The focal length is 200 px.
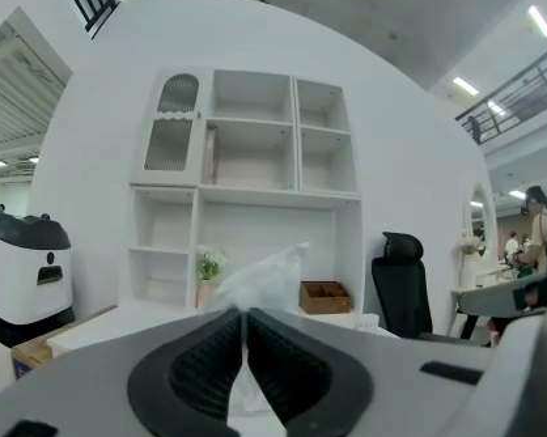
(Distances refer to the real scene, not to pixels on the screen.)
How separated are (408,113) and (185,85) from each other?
161.0 centimetres

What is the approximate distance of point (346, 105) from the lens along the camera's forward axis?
2.983ft

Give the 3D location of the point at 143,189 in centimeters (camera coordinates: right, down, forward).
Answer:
(-51.0, -11.9, 67.0)

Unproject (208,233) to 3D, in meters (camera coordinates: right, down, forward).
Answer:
(-0.315, 0.074, 0.922)

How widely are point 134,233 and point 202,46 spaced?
1323mm

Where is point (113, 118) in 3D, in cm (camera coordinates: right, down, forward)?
(-94.5, -61.8, 87.6)

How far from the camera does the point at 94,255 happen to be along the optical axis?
77.0 centimetres

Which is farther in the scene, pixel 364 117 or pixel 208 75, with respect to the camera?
pixel 364 117

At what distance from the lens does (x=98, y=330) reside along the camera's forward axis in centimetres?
37.5

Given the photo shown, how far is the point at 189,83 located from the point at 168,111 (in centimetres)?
18.7

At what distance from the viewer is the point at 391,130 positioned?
4.105ft

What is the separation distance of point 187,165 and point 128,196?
0.274 m

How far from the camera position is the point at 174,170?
69.1 centimetres

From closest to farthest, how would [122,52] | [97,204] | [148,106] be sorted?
[148,106] < [97,204] < [122,52]

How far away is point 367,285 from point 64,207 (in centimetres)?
179.5

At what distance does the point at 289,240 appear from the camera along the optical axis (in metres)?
0.998

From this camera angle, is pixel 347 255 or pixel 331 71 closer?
pixel 347 255

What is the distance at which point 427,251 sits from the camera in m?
1.182

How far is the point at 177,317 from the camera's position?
608 millimetres

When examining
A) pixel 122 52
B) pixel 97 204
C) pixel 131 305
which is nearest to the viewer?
pixel 131 305

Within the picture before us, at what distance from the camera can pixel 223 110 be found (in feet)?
3.337

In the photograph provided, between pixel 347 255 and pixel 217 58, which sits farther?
pixel 217 58

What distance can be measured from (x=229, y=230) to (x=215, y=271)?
9.24 inches
